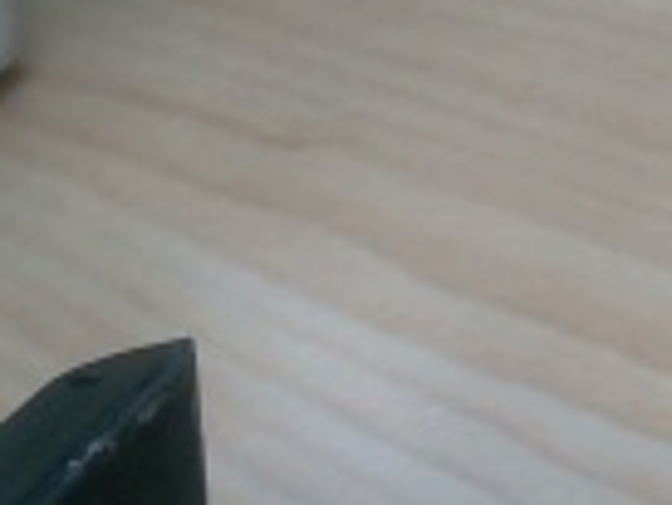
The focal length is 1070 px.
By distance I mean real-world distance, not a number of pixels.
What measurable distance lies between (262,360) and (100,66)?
0.089m

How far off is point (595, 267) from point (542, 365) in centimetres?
2.2

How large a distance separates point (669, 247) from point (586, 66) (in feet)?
0.167

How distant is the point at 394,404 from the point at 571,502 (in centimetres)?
3.0

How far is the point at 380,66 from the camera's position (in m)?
0.211

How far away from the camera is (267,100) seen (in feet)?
0.684

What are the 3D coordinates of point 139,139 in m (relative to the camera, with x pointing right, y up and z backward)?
(-0.034, 0.020, -0.205)

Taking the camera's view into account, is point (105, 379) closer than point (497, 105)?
Yes

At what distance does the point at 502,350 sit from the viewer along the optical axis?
15.6cm

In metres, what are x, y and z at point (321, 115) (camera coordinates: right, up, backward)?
(-0.002, 0.025, -0.203)

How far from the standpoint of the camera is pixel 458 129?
0.194 m

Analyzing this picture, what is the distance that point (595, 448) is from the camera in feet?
0.461

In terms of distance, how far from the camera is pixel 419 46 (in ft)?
0.705

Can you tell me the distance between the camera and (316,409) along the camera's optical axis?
0.153 m

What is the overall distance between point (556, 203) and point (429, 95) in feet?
0.126

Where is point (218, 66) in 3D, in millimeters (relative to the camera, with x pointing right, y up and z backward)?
(-22, 36, -218)

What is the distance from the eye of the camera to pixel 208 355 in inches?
6.47

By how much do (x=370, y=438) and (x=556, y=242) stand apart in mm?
47

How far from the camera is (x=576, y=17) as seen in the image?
21.4 centimetres

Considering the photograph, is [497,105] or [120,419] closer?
[120,419]
